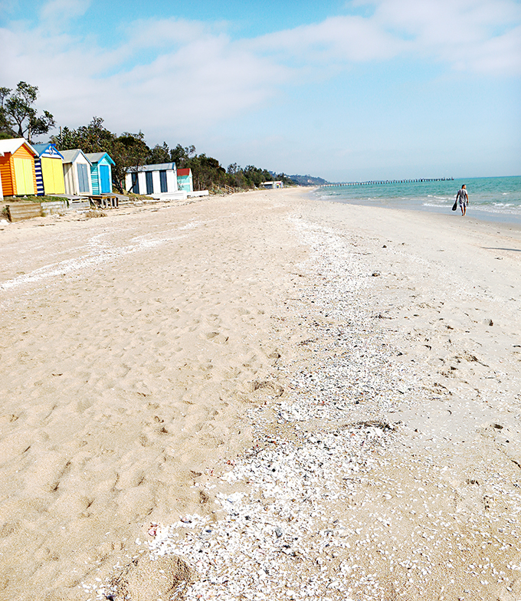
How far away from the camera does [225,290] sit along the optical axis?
7.32m

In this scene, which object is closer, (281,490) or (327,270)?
(281,490)

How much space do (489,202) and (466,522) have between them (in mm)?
36228

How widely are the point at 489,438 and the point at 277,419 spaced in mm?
1544

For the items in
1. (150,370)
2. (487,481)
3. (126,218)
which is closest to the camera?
(487,481)

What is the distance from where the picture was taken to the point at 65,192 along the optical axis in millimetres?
32469

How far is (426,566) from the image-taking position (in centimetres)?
219

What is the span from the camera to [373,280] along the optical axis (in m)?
7.64

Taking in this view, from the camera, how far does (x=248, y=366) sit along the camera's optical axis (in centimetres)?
467

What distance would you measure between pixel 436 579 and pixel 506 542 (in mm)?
466

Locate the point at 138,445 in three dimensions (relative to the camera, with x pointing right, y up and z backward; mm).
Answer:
(-908, -1073, -3367)

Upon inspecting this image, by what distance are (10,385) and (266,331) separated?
2794 mm

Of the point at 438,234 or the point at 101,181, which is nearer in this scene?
the point at 438,234

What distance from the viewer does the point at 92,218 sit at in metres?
22.0

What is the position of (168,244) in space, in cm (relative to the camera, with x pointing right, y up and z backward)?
(-251, 153, -1230)

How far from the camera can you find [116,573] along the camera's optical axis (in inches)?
87.4

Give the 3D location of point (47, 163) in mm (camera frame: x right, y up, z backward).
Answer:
(-13700, 8813, -29203)

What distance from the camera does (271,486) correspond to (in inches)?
112

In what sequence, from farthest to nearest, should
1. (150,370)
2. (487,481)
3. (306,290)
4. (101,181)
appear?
(101,181) > (306,290) > (150,370) > (487,481)

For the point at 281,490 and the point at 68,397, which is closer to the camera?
the point at 281,490

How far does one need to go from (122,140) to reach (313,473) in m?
56.6

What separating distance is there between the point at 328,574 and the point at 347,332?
3.43 meters

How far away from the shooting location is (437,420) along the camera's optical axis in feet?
11.3
